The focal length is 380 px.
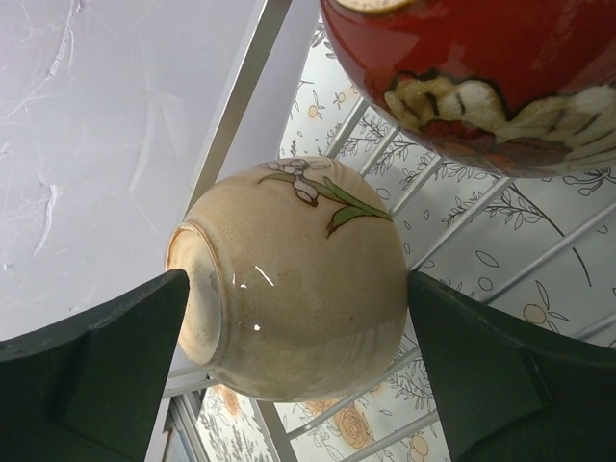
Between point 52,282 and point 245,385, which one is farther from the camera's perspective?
point 52,282

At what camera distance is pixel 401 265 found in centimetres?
14.3

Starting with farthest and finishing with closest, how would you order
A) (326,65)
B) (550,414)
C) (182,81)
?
(182,81) > (326,65) > (550,414)

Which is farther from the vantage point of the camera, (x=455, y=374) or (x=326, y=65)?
(x=326, y=65)

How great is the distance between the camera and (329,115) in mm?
239

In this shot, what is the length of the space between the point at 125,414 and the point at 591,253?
0.528 feet

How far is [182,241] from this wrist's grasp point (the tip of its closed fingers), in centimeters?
4.8

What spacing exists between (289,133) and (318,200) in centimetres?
14.8

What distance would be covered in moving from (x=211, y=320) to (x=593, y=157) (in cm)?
12.2

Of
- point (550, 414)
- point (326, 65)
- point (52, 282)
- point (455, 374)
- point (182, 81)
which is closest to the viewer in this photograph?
point (550, 414)

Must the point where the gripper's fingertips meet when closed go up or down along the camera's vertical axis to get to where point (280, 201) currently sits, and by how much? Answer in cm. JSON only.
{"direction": "up", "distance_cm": 3.0}

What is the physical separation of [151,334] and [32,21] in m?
0.203

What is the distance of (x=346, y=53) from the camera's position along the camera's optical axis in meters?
0.092

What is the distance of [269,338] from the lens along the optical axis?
0.127 metres

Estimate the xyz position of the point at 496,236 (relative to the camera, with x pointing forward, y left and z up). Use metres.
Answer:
(0.162, -0.084, -0.001)

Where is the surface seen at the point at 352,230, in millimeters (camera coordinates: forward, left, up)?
(133, -18, 1)

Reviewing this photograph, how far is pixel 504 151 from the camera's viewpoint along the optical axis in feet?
0.284

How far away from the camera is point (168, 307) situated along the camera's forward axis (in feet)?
0.420

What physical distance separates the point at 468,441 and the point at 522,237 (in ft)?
0.296

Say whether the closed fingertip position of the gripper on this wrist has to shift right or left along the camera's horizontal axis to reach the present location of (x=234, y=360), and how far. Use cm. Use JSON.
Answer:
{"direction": "left", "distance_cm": 2.2}

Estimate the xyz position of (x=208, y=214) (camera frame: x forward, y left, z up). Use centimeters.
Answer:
(14.0, 3.4, 0.8)

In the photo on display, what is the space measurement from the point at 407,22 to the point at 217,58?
0.756 feet

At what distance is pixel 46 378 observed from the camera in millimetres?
67

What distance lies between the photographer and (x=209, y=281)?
0.135 meters

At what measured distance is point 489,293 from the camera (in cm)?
16.5

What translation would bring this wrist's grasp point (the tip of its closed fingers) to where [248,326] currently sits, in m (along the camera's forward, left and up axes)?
(-0.021, 0.016, -0.013)

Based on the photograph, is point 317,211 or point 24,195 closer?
point 317,211
